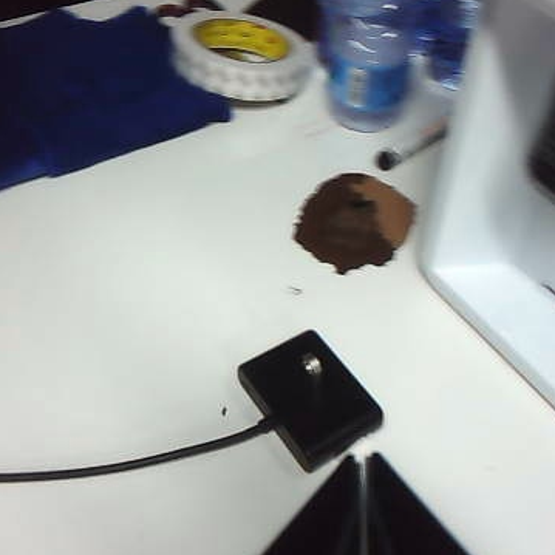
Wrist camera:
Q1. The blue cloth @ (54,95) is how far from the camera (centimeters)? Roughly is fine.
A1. 57 centimeters

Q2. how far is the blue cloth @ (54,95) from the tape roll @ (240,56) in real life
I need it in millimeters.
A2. 156 millimeters

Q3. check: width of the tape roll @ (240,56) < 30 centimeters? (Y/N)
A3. Y

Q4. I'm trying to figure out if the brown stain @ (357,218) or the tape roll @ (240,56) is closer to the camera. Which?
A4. The brown stain

